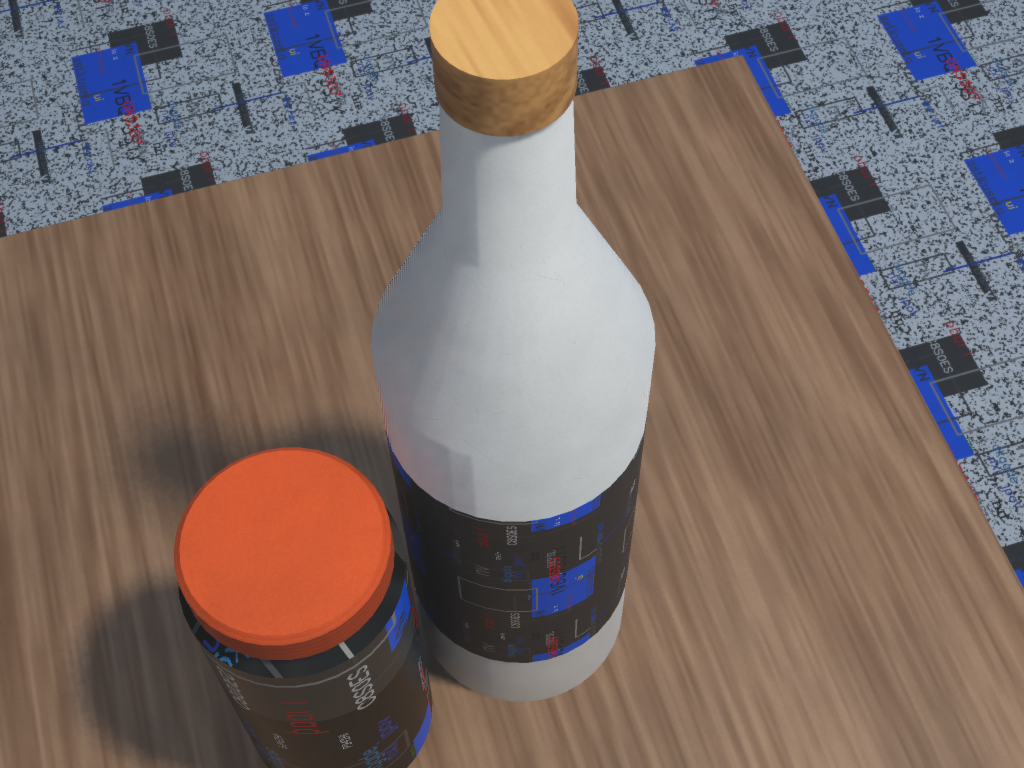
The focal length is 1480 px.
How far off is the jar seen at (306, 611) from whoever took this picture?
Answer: 395 mm
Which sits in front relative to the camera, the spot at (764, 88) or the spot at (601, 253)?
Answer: the spot at (601, 253)
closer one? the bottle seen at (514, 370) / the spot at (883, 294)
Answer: the bottle seen at (514, 370)
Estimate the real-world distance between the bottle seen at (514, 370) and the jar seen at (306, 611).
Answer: 92 mm
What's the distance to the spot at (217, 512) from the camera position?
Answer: 411 mm
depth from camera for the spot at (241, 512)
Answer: 411 mm
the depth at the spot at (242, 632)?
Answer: 393 mm
